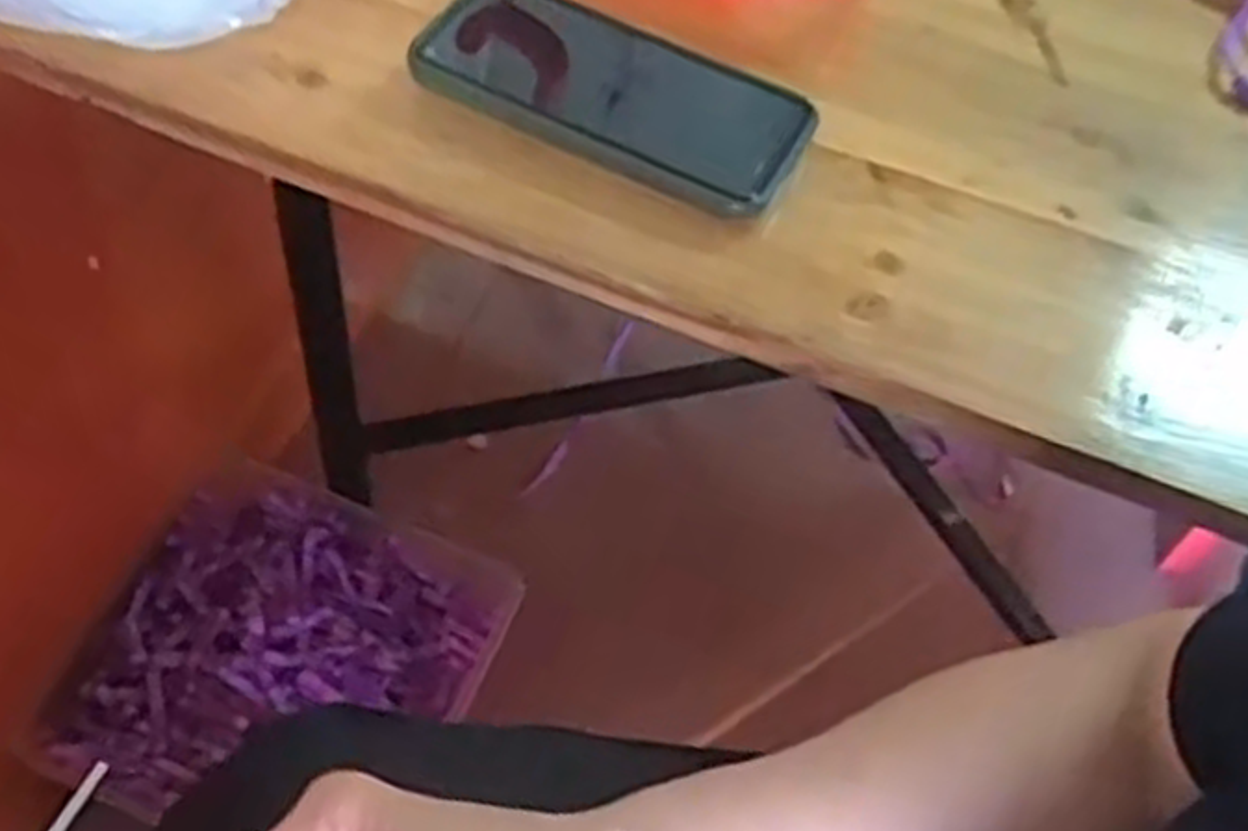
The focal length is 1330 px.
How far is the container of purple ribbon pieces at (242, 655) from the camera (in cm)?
105.9
